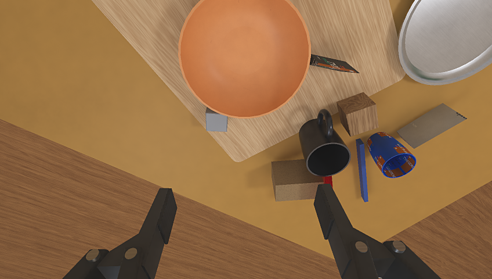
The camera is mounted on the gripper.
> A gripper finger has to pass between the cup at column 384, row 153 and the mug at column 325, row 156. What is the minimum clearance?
2.6 inches
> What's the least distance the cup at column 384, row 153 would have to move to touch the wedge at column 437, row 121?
0.3 inches
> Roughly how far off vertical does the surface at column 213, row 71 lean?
59°
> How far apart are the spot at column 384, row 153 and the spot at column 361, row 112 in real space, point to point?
3.7 inches
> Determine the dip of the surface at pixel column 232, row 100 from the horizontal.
50°
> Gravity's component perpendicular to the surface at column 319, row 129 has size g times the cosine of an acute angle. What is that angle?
86°
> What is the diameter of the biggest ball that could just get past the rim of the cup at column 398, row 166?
2.1 inches
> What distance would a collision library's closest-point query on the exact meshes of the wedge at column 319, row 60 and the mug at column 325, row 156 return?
2.4 inches
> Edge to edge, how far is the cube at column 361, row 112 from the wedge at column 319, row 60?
2.0 inches
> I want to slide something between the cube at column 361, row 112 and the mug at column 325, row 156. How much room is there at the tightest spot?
0.6 inches
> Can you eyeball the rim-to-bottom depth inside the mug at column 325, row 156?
2.9 inches
